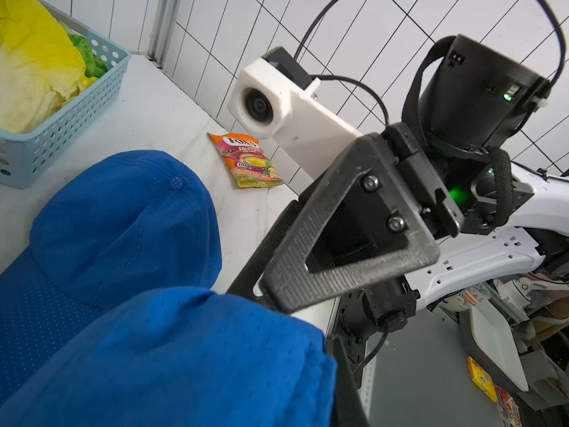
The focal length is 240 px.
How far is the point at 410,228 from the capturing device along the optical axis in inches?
3.77

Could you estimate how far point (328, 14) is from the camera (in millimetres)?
500

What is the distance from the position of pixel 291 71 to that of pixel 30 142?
0.293 m

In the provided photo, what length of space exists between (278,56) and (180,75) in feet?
2.212

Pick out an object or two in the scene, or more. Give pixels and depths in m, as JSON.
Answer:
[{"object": "blue fabric", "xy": [122, 229], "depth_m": 0.280}]

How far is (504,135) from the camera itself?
139mm

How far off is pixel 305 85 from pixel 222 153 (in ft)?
1.394

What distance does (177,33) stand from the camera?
2.131 feet

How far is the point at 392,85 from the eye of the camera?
1.648 feet

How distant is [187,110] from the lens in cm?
58.4

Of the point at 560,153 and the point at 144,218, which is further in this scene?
the point at 560,153

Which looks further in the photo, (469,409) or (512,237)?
(469,409)

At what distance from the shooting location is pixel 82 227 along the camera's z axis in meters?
0.266

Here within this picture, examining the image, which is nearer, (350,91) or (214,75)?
(350,91)

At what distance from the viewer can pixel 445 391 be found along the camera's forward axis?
1.529ft

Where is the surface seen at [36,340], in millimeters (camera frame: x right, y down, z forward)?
(-199, 96, 218)

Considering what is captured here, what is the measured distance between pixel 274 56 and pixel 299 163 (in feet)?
0.196

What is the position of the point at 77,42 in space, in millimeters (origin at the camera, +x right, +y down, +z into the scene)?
(-295, -230, 382)
